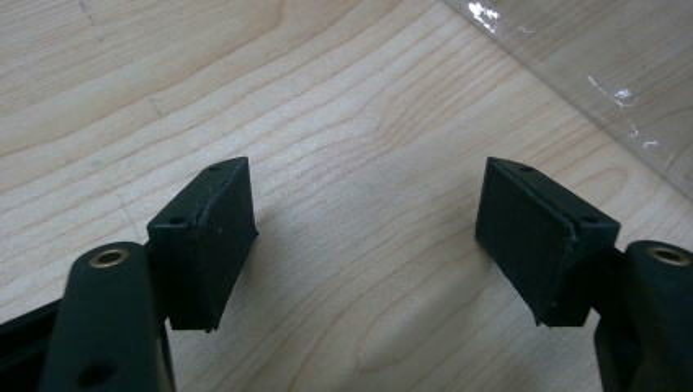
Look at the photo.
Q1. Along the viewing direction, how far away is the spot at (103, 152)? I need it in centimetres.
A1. 11.3

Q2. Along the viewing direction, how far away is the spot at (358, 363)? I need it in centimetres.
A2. 8.9

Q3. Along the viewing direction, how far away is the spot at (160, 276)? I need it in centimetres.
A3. 6.8

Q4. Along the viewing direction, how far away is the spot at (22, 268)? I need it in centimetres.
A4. 9.7

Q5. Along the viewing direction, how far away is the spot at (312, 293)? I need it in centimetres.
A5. 9.6

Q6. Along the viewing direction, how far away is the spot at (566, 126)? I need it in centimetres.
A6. 12.2

